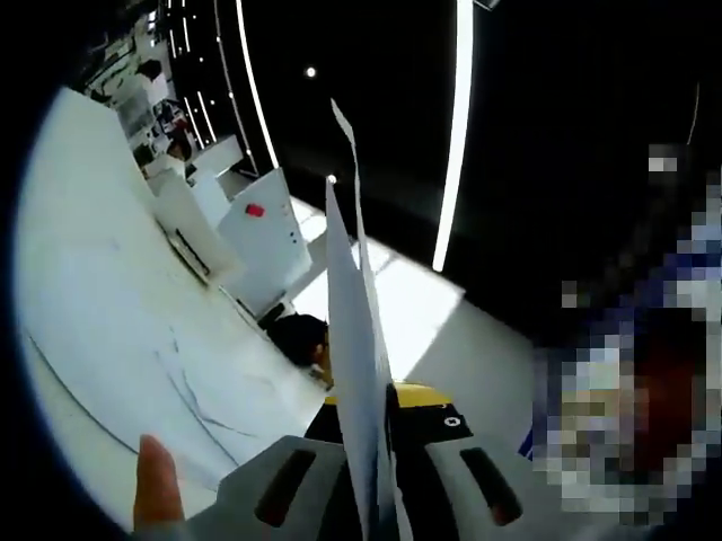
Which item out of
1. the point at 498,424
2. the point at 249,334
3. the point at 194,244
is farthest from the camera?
the point at 498,424

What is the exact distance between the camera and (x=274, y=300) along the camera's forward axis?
166.6 cm

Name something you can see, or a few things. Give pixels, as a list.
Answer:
- white table (102, 337)

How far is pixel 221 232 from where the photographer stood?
1.000m

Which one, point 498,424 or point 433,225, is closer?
point 498,424

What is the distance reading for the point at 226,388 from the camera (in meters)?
0.236

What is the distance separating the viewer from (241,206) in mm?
1021

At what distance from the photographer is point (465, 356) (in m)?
2.563

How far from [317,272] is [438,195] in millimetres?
2034

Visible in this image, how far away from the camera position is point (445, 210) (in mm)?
2317

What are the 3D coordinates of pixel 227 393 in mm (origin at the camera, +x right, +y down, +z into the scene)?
(-193, 154, 225)

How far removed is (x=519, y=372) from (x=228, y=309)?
299.3 cm

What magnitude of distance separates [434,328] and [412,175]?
191.2 centimetres

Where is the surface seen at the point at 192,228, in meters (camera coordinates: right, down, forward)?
(-0.601, -0.142, 0.575)

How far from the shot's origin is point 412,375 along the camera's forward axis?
8.009ft

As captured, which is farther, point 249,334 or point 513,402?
point 513,402

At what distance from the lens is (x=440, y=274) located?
3435 millimetres

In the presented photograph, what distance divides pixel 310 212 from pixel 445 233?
115.62 inches
